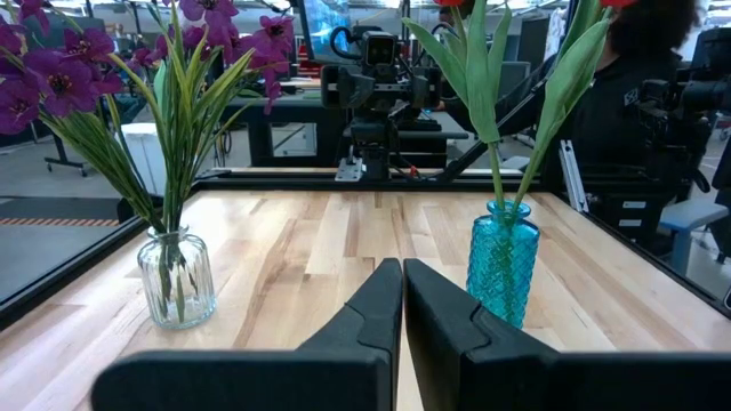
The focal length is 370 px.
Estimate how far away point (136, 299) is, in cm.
40.4
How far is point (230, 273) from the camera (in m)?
0.460
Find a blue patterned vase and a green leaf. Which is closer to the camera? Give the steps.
Blue patterned vase: at (504, 250), depth ≈ 29.6 cm
Green leaf: at (452, 70), depth ≈ 26.4 cm
Comparison: 26.4 < 29.6
Answer: green leaf
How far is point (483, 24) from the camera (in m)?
0.260
